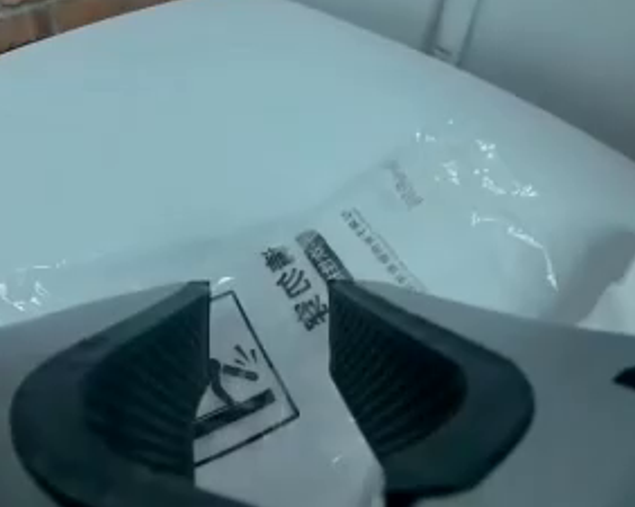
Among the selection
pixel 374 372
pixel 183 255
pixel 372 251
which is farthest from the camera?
pixel 372 251

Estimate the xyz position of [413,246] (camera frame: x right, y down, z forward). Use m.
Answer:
(0.062, -0.003, 0.226)

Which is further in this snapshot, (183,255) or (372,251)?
(372,251)

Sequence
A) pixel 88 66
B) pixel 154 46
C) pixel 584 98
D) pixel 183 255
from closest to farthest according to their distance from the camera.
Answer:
pixel 183 255 < pixel 88 66 < pixel 154 46 < pixel 584 98

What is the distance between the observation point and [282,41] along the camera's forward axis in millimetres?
358

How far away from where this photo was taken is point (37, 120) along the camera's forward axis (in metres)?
0.225

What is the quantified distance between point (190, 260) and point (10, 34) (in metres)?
0.450

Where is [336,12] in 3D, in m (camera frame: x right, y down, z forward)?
(0.046, -0.407, 0.488)

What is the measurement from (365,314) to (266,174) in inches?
6.69

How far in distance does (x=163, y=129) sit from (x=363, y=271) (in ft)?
0.624

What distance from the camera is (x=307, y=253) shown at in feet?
0.694

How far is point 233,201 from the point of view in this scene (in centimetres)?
22.2

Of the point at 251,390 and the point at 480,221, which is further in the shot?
the point at 480,221

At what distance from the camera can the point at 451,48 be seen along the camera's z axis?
16.04 inches

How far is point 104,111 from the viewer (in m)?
0.246

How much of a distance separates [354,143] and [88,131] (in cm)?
22.5

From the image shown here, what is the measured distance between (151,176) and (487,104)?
1.147ft

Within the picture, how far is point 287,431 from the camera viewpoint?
16.2 centimetres

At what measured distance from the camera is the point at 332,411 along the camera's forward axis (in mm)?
169

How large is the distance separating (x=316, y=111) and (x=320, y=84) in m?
0.050

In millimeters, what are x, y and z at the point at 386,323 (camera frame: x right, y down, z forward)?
(16, 16, 84)

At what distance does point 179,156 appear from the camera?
0.770 ft

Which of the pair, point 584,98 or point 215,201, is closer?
point 215,201
